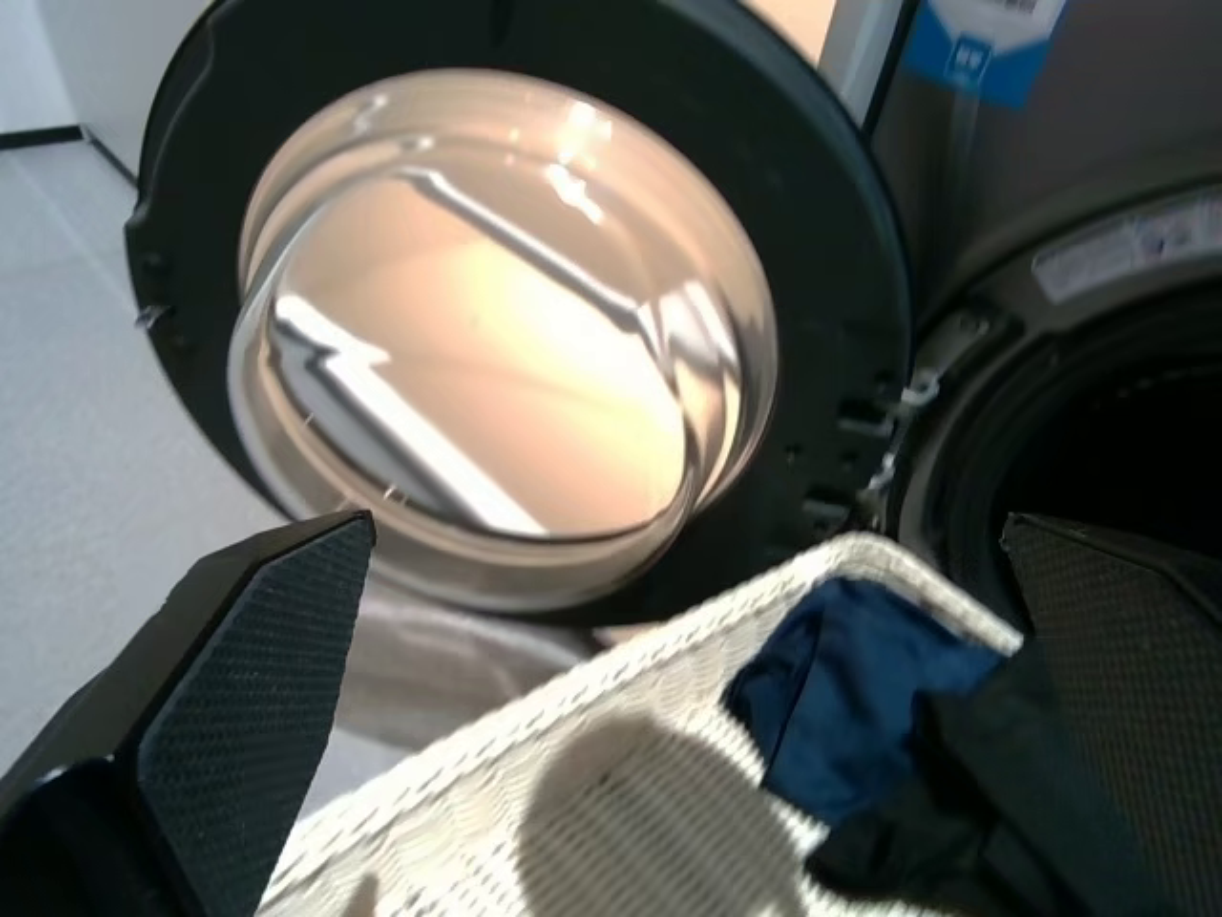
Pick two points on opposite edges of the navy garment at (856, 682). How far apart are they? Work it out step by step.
Physical size ~ 13.1 cm
Edges: (771, 792), (917, 605)
Size in pixels = sqrt((917 - 771)**2 + (792 - 605)**2) = 237 px
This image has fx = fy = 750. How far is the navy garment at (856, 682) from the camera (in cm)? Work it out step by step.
Distance = focal length * physical size / size in pixels = 750 * 13.1 / 237 = 41.5 cm
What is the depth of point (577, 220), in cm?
31.9
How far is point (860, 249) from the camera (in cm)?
33.7
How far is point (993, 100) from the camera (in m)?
0.329
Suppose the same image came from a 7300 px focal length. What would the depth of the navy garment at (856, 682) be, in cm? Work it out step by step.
Distance = focal length * physical size / size in pixels = 7300 * 13.1 / 237 = 403.5 cm
